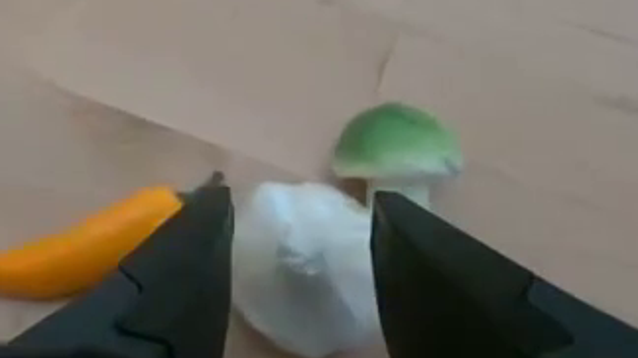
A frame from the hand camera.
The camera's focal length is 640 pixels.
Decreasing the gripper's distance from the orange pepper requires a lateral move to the left.
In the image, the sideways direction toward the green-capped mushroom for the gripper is right.
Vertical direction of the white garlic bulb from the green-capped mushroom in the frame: down
